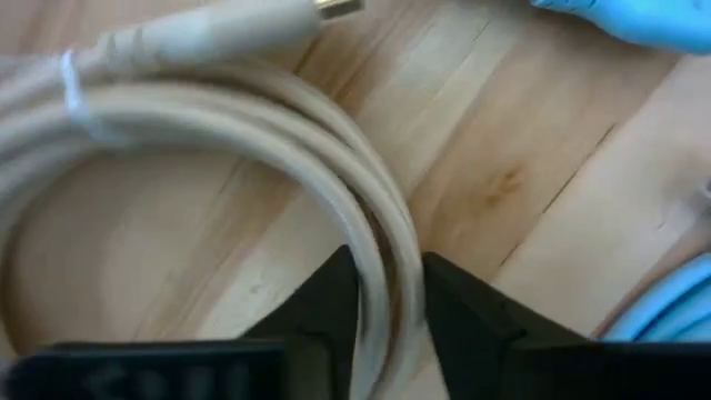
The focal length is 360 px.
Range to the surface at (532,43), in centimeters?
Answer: 8.5 centimeters
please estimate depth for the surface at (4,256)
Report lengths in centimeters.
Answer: 8.7 centimeters
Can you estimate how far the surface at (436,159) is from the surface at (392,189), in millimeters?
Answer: 15 millimeters
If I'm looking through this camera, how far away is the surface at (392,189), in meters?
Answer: 0.086 meters
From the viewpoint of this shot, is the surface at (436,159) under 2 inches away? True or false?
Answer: false
